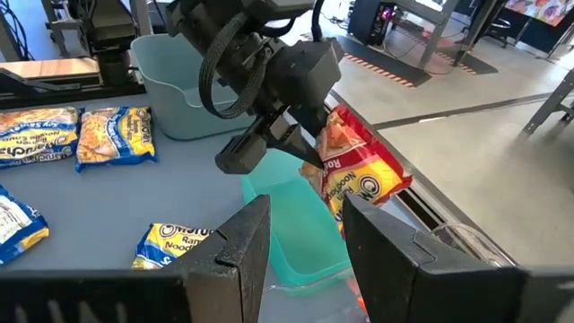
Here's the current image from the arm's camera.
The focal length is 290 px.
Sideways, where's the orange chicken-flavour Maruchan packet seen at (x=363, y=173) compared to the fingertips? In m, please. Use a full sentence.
Lining my fingers up with the orange chicken-flavour Maruchan packet seen at (x=363, y=173) takes a sideways move of 0.065 m to the right.

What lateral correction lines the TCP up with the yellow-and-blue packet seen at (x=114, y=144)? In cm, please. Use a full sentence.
To be in line with the yellow-and-blue packet seen at (x=114, y=144), the fingertips should slide 26.3 cm to the left.

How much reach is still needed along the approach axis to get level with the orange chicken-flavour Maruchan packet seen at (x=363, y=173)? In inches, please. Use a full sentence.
Along where the gripper points, the separation between its tips and the orange chicken-flavour Maruchan packet seen at (x=363, y=173) is 6.5 in.

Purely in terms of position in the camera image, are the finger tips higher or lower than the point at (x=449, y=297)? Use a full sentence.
The finger tips are higher in the camera image.

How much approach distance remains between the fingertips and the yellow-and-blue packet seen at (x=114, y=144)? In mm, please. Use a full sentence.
The axial distance from the jaws to the yellow-and-blue packet seen at (x=114, y=144) is 312 mm.

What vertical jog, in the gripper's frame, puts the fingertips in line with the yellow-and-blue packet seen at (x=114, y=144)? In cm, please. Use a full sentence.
The up/down move of the end effector in its own frame that lines it up with the yellow-and-blue packet seen at (x=114, y=144) is 7.2 cm down.

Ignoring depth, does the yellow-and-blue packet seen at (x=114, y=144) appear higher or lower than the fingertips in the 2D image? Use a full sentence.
In the 2D image, the yellow-and-blue packet seen at (x=114, y=144) appears higher than the fingertips.

